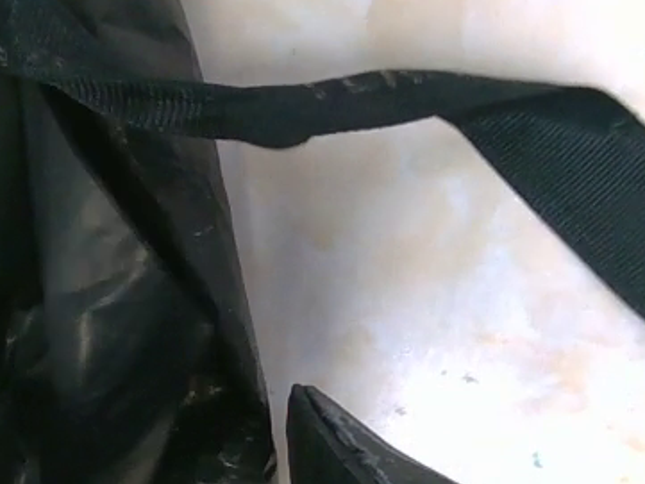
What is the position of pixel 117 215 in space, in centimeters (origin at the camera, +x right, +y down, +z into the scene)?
(-3.2, -0.4, 11.7)

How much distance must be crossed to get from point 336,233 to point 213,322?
0.141 feet

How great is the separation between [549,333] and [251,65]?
0.267ft

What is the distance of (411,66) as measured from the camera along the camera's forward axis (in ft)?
0.532

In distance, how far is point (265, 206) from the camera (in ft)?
0.525

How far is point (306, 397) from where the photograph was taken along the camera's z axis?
137mm

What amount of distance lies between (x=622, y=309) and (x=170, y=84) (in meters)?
0.103

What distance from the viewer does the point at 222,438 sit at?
0.133 metres

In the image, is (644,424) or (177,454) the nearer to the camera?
(177,454)

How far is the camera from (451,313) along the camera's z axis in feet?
0.541

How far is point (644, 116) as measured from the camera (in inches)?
6.60

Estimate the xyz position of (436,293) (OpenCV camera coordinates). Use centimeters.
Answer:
(2.2, 1.1, 16.4)

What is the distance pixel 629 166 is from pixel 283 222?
68mm

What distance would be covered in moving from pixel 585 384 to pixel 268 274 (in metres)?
0.068

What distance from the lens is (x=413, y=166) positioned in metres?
0.163

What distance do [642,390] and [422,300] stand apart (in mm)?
48

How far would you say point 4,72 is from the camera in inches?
4.63

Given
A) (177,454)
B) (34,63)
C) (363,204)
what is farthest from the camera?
(363,204)

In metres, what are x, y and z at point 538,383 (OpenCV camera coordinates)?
(0.043, 0.029, 0.167)

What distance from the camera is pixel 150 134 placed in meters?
0.124

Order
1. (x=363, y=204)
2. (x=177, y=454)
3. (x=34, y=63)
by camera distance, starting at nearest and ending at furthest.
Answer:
(x=34, y=63), (x=177, y=454), (x=363, y=204)

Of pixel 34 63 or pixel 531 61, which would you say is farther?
pixel 531 61

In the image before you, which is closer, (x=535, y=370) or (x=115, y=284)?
(x=115, y=284)
